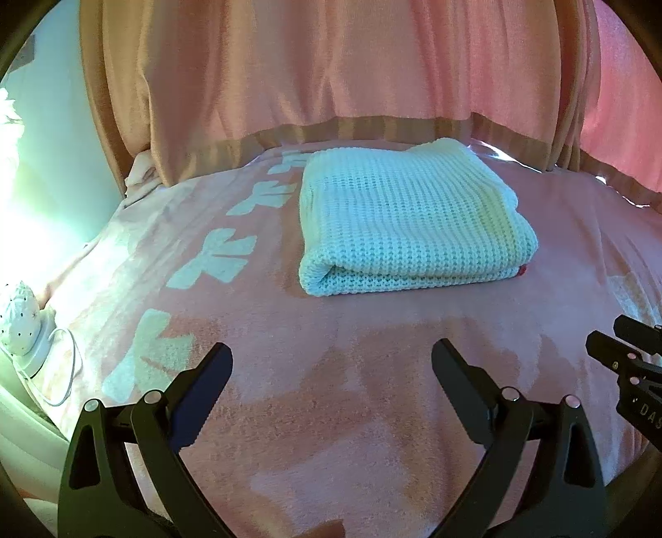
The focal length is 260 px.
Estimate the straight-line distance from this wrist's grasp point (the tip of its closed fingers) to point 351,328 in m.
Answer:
0.06

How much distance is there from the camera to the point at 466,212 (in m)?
0.20

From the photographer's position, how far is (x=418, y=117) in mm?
440

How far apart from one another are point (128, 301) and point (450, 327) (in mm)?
349

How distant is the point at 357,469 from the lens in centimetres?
11.4

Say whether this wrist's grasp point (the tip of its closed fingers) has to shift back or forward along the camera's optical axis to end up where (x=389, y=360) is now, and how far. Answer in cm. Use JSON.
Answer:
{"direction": "forward", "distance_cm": 3.6}

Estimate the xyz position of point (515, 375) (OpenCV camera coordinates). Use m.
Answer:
(0.138, 0.078, 0.139)

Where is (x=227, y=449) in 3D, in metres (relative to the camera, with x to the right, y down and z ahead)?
(-0.066, 0.116, 0.125)

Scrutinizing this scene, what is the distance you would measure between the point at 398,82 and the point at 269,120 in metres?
0.27

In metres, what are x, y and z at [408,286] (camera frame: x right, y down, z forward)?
(0.065, 0.013, 0.204)

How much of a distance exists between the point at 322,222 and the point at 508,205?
16.5 cm

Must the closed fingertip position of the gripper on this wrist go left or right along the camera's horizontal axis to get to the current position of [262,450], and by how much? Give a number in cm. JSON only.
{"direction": "left", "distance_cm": 4.1}

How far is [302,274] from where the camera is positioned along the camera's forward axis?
192mm

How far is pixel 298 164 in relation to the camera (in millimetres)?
463

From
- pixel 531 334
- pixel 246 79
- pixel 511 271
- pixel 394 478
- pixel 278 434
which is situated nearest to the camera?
pixel 394 478

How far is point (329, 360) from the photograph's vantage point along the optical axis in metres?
0.17

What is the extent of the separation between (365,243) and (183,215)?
34.0cm

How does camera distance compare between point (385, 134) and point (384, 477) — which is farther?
point (385, 134)

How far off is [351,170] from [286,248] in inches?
4.26

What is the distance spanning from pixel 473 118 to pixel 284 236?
51.8 cm

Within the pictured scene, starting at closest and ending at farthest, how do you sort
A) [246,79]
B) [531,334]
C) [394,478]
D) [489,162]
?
1. [394,478]
2. [531,334]
3. [246,79]
4. [489,162]

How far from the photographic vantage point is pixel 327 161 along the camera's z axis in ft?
0.90

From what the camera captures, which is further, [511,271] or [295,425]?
[511,271]

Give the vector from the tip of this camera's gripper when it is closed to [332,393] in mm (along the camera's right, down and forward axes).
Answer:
(2, 46, 22)

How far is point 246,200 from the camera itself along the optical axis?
37.4 centimetres

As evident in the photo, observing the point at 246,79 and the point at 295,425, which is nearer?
the point at 295,425

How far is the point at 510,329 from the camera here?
0.17 m
